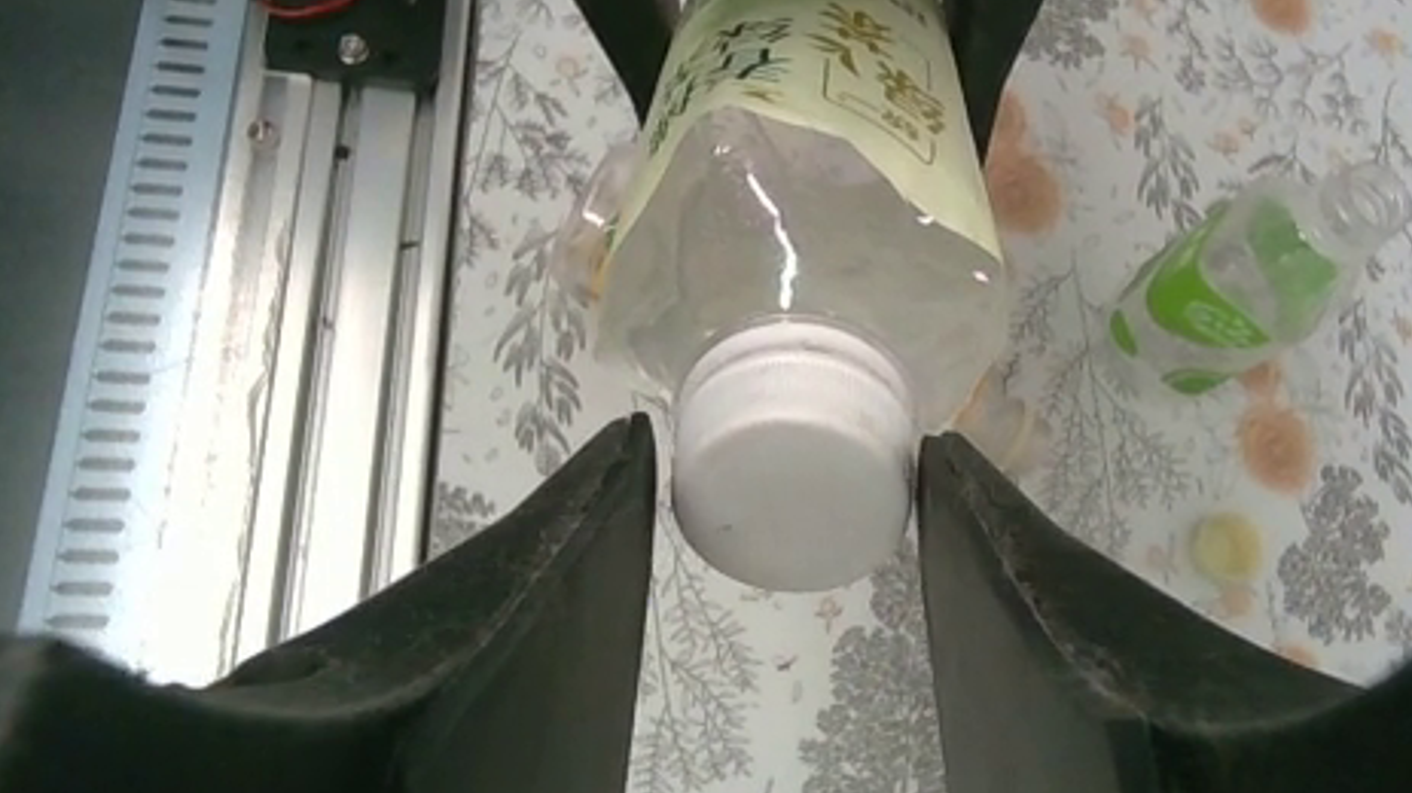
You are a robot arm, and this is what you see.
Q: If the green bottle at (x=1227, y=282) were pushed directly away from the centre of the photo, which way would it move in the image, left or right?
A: right
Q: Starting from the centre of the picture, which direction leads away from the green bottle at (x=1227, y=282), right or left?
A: left
